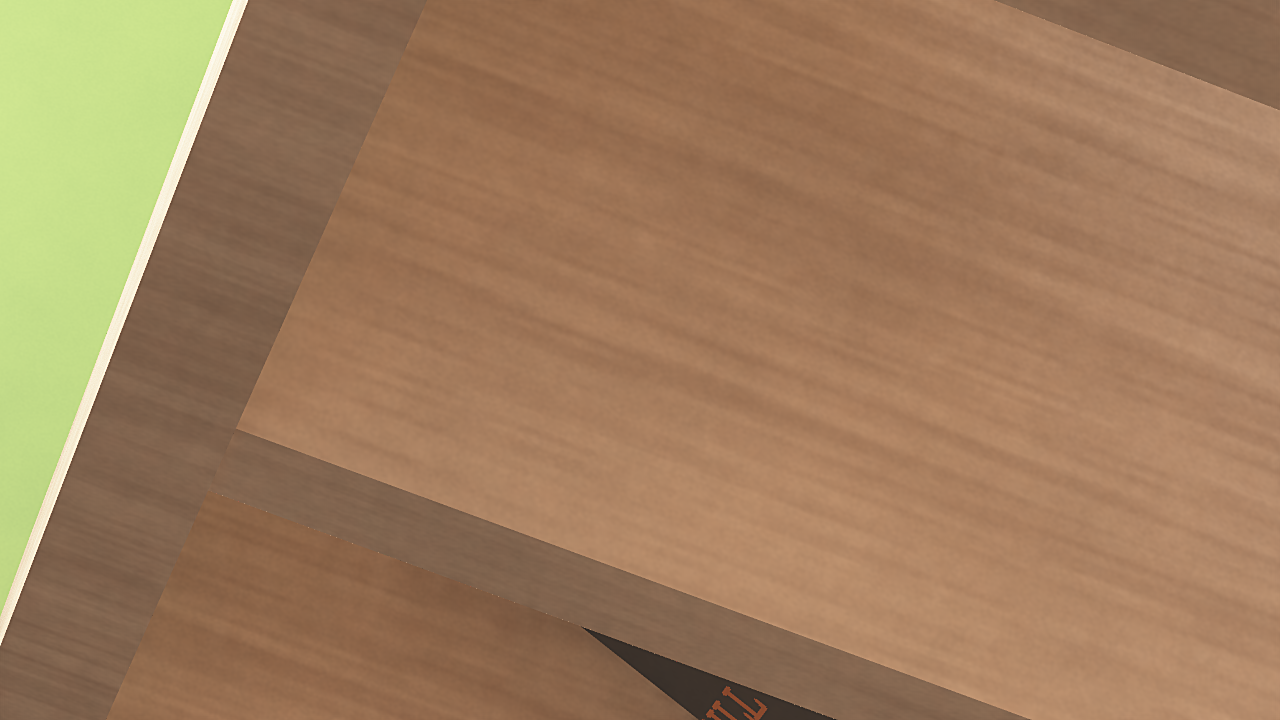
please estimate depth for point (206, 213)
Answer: approximately 45.4 cm
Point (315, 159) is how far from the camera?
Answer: approximately 44.1 cm
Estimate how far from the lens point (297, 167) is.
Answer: approximately 44.3 cm
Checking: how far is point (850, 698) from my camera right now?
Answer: approximately 50.6 cm
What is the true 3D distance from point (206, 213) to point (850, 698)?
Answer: approximately 10.0 cm
